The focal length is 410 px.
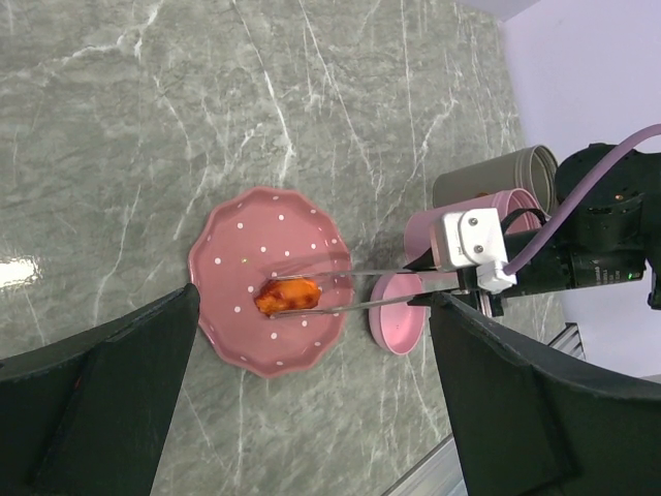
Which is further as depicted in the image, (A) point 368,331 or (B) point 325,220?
(A) point 368,331

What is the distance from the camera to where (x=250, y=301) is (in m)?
0.412

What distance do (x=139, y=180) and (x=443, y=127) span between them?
1.663 feet

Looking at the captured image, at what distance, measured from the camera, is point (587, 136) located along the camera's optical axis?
837 millimetres

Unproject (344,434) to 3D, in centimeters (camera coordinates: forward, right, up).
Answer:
(47.8, 1.8, -21.8)

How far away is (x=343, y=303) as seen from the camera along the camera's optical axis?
0.476 m

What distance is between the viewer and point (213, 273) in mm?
392

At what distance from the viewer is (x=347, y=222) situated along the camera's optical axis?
52.2 centimetres

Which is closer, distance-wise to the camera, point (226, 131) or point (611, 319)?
point (226, 131)

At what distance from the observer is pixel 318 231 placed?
475 mm

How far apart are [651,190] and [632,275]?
8.5cm

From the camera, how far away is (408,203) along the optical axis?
60.3 cm

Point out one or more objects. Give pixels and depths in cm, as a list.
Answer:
- plate [233, 248]: 40.8 cm
- lid [399, 322]: 55.3 cm
- lunch box [418, 235]: 56.8 cm
- grey cylindrical container [496, 176]: 56.1 cm

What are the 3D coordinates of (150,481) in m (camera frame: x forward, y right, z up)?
(0.113, -0.051, -0.065)

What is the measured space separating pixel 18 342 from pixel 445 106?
2.198ft

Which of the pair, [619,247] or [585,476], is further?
[619,247]

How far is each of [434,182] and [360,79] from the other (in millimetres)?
198

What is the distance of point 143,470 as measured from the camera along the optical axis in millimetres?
107
